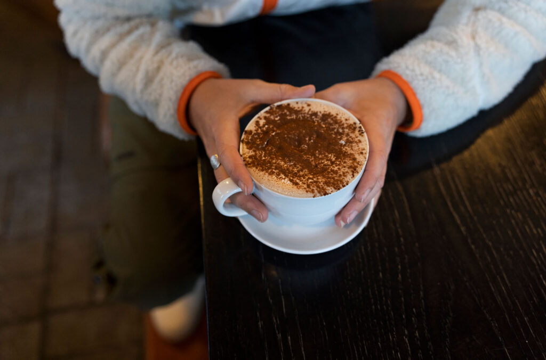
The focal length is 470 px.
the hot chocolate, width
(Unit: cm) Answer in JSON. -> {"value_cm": 10.3}
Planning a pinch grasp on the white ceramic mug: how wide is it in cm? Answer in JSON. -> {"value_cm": 11.8}
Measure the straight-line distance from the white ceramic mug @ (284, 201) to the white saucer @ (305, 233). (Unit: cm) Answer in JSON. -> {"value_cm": 6.6}
